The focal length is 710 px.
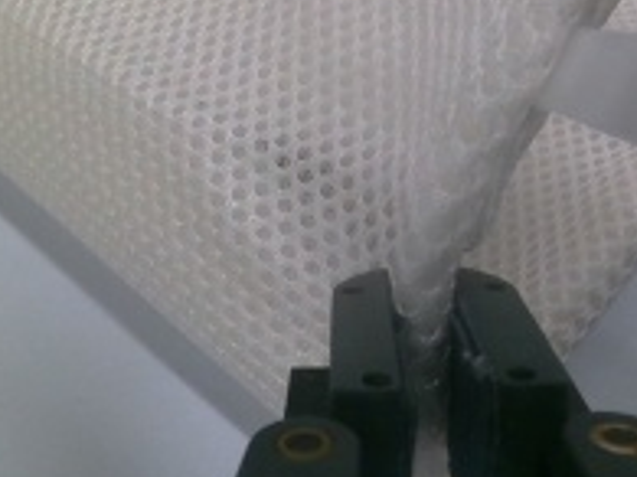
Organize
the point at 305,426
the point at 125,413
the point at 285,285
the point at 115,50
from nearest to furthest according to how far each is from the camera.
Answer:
the point at 305,426
the point at 285,285
the point at 125,413
the point at 115,50

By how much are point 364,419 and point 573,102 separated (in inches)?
1.79

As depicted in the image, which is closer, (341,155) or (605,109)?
(605,109)

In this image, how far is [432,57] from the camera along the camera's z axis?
0.508 ft

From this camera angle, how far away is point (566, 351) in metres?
0.122

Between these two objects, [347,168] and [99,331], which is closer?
[347,168]

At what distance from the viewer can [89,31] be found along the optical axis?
173mm

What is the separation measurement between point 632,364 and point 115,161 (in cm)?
10.8

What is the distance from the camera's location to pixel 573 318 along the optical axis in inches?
4.79

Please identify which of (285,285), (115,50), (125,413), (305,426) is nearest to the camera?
(305,426)

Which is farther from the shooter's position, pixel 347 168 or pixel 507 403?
pixel 347 168

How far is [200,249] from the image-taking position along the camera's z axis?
129mm

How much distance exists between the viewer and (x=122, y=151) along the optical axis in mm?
145

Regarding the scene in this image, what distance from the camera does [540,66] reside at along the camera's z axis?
88 mm

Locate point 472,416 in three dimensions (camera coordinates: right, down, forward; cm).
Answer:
(1.8, 2.0, 7.9)

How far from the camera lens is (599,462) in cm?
6.2

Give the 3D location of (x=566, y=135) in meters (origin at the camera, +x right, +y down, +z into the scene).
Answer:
(0.051, -0.021, 0.144)

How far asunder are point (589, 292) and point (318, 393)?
0.064 metres

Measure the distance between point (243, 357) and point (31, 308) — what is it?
0.237 ft

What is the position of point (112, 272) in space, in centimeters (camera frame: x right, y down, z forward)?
(-4.9, 0.8, 17.3)

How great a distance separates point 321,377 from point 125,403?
3.02 inches

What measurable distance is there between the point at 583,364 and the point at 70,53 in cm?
13.0

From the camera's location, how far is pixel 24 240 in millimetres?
185
